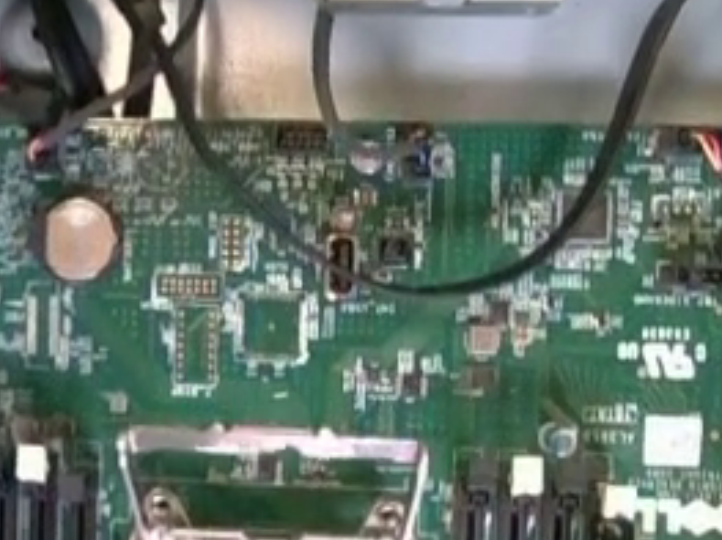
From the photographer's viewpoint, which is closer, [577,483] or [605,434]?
[577,483]

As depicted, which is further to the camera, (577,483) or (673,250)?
(673,250)

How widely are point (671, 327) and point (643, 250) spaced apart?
20 mm

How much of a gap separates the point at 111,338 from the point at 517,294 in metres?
0.10

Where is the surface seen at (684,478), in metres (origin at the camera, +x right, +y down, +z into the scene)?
(0.077, 0.051, 0.274)

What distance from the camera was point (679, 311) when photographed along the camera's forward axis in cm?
27.4

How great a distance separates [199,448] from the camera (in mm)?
267

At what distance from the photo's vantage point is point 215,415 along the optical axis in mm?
267

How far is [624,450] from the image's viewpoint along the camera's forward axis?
0.27 meters

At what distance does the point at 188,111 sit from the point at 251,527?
10.5 cm

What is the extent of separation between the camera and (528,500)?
0.26m

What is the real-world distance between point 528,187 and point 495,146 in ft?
0.04

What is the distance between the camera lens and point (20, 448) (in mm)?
247

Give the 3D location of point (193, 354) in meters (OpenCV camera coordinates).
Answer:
(-0.042, 0.021, 0.267)

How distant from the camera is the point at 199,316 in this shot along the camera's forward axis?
0.877 feet

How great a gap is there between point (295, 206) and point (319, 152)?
1.5 centimetres

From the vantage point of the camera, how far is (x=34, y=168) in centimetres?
25.4

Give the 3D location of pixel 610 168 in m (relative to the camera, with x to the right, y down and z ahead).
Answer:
(0.055, -0.022, 0.256)

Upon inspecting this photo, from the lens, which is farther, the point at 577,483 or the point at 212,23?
the point at 212,23

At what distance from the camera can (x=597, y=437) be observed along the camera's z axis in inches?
10.74

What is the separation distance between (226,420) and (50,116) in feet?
0.28
